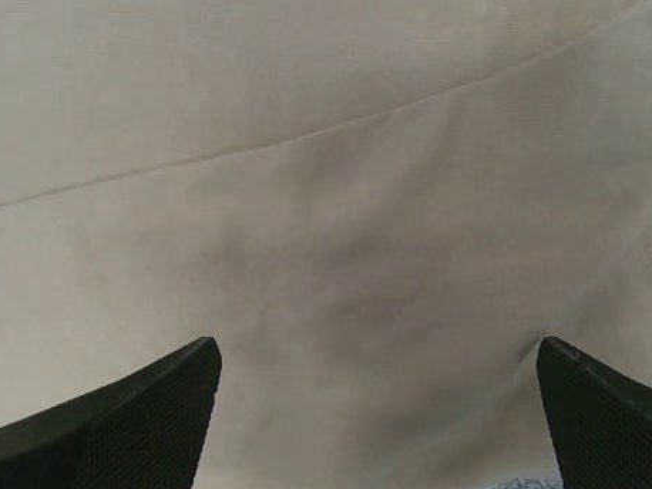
how far is the tan cloth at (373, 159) in front of gripper along the direction its pointing
a) 0.047 metres
b) 0.099 metres
c) 0.211 metres
a) 0.047 metres
